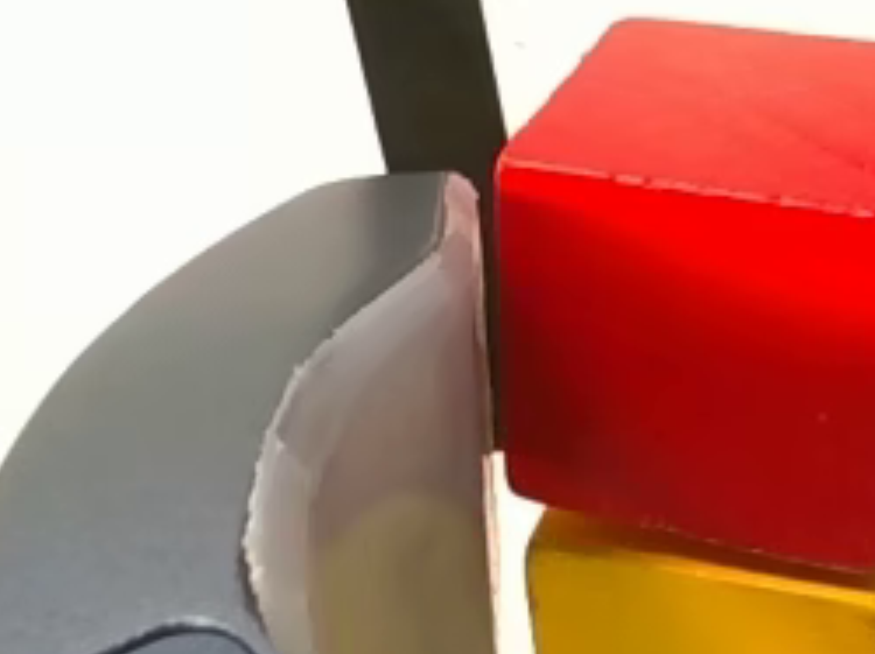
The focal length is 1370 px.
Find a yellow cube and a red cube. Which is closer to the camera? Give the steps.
Yellow cube: pixel (656, 627), depth ≈ 14.0 cm
Red cube: pixel (726, 208), depth ≈ 11.8 cm
Depths: 11.8 < 14.0
Closer: red cube
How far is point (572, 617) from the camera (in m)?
0.144
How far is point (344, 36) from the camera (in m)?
0.173
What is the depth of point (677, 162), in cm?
12.2
